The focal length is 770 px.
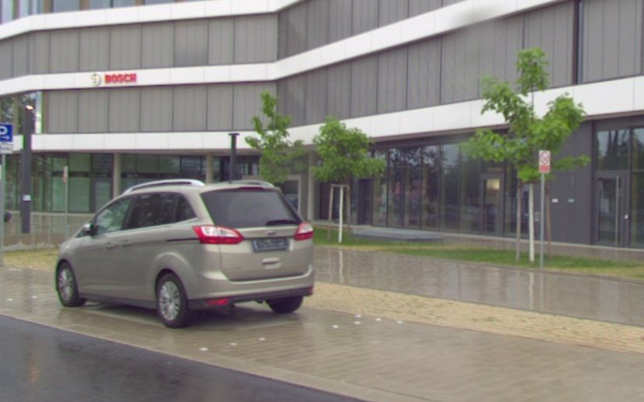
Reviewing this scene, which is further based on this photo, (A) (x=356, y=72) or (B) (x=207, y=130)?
(B) (x=207, y=130)

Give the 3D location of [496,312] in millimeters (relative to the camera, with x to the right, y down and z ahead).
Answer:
(2219, 1376, 9645)

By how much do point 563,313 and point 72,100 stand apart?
52.2 m

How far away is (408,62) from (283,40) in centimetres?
1443

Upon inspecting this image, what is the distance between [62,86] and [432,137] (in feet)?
104

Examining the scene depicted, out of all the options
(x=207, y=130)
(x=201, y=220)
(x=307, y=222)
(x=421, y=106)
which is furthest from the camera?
(x=207, y=130)

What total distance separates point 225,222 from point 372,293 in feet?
12.0

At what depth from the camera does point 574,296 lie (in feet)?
36.5

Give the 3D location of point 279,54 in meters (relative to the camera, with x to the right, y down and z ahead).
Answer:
(-2.64, -9.00, 49.23)

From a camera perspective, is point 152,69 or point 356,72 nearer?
point 356,72

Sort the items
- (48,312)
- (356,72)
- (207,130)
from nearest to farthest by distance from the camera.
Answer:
(48,312)
(356,72)
(207,130)

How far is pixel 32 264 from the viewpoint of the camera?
62.3 ft

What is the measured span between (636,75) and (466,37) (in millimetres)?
9410

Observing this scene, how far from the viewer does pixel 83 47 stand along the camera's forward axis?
2223 inches

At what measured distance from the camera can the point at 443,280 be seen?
13.8 meters

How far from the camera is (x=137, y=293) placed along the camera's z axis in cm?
963

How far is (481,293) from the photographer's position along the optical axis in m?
11.7

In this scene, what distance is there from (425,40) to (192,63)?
22047mm

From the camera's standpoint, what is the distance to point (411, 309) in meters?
9.96

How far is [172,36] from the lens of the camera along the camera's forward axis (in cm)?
5301

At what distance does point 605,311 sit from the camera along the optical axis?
958 centimetres

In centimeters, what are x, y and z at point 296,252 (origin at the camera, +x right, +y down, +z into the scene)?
(-29, 59, 924)
